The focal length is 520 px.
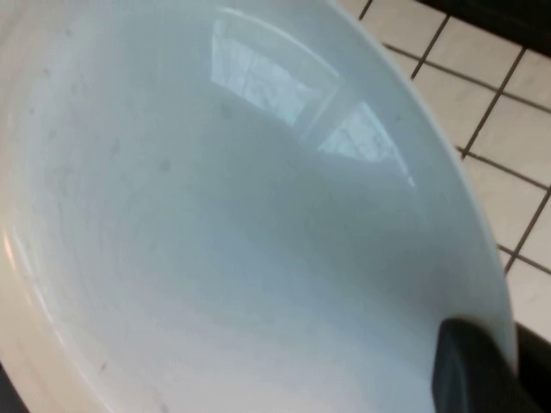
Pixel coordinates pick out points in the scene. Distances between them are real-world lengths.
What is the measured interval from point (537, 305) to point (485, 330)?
227 millimetres

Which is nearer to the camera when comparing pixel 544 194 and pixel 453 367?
pixel 453 367

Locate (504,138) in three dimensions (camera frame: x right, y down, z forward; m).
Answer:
(0.146, -0.045, 0.323)

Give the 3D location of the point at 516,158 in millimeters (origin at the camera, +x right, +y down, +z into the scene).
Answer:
(151, -33, 320)

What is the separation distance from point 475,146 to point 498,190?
31 millimetres

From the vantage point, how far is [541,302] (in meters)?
0.30

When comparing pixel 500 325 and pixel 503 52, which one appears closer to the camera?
pixel 500 325

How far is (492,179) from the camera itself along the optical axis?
0.32 meters

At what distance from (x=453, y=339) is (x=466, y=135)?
253 mm

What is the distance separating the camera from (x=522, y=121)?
322mm

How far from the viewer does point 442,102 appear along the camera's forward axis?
1.106ft

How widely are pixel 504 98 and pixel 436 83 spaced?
0.140 feet

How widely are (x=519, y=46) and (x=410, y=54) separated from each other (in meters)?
0.07

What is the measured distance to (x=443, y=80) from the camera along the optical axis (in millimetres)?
339

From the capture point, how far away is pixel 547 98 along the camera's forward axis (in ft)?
1.05

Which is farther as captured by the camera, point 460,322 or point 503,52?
point 503,52

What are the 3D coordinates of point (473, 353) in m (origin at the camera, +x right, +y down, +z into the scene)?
(0.038, 0.026, 0.096)

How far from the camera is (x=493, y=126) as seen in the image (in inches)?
12.84

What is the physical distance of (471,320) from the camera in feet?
0.38

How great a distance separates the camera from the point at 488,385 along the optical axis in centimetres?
8.6

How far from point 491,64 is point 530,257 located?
12.4 centimetres
